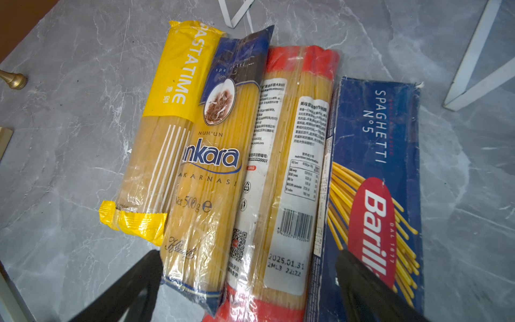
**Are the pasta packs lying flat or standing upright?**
Lying flat

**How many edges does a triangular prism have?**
Nine

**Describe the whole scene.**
Several packs of long pasta lie side by side on a grey marbled surface. They include a yellow pack, a clear and blue pack, a pack with red ends and a dark blue box. Two dark gripper fingers show at the bottom edge, and white strips show near the top.

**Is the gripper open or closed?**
Open

